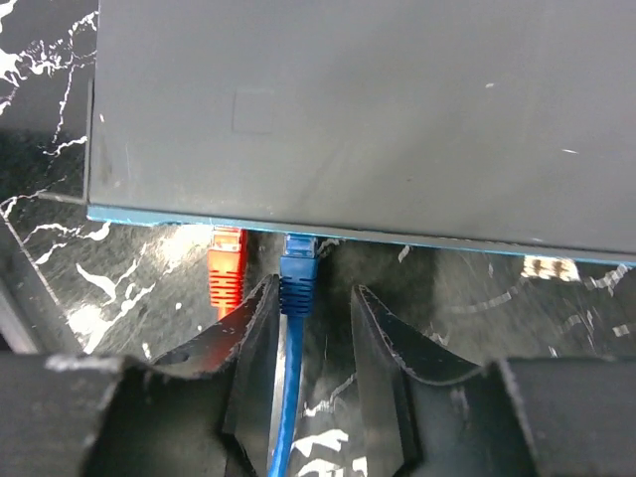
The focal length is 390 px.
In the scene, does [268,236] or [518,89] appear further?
[268,236]

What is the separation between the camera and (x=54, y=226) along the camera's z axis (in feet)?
0.589

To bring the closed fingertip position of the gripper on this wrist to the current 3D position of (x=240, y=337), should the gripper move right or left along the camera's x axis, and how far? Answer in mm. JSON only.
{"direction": "left", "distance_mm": 17}

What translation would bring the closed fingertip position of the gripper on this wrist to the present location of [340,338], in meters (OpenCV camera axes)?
(0.009, 0.020, 0.013)

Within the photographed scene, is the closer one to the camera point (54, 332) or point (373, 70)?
point (373, 70)

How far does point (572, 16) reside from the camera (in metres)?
0.104

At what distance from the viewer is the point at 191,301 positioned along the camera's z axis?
0.171 meters

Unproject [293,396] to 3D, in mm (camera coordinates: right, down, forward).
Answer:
(-11, 61, 154)

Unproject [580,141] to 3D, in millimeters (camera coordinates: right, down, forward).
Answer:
(70, -28, 105)

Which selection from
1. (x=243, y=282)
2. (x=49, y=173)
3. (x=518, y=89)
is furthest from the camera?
(x=49, y=173)

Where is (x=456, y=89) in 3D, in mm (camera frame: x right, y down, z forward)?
(38, -43, 109)

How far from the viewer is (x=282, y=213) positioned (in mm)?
118

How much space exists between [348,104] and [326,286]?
7.6 cm

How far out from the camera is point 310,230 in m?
0.117

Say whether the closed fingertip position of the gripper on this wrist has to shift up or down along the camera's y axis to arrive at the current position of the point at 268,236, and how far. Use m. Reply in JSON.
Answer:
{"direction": "up", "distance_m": 0.022}

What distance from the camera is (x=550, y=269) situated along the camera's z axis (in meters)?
0.148

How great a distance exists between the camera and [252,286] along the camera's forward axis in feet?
0.545

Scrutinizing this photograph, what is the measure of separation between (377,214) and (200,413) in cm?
7.7

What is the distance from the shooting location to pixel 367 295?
0.417 ft

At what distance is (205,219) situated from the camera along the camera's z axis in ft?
0.401

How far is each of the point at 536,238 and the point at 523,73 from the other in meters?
0.046

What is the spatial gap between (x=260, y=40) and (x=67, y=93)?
11.4cm

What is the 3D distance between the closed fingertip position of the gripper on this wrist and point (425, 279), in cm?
4.4

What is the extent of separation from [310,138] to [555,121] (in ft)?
0.223

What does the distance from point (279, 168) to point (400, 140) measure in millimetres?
36

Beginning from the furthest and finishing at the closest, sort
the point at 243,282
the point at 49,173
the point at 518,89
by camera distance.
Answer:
the point at 49,173 > the point at 243,282 > the point at 518,89
